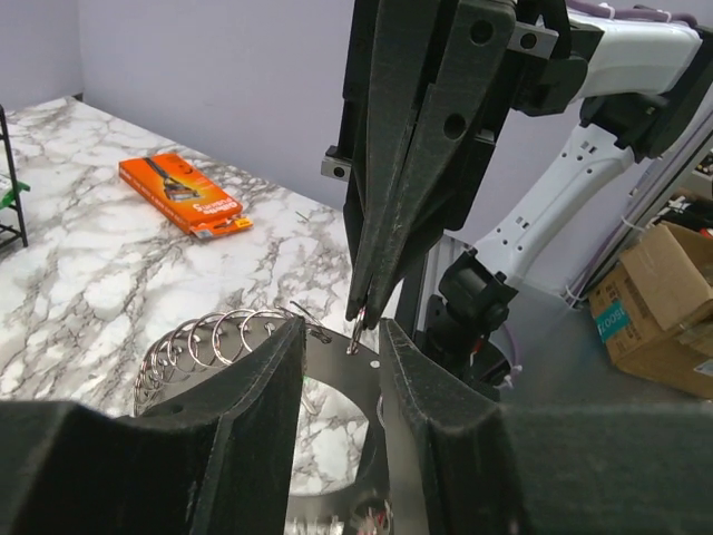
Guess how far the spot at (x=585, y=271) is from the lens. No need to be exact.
It's roughly 32 in from the lens.
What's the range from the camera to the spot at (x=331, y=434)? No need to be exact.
The depth is 18 in.
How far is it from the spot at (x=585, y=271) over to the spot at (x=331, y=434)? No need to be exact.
24 in or so.
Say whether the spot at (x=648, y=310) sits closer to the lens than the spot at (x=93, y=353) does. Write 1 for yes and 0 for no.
0
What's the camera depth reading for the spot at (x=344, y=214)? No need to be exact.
The camera is 8 in from the spot at (x=344, y=214).
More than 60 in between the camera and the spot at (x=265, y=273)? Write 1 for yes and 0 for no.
0
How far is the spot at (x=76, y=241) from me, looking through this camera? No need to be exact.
Estimated at 21 in.
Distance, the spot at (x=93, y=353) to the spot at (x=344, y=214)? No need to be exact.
My estimate is 14 in.
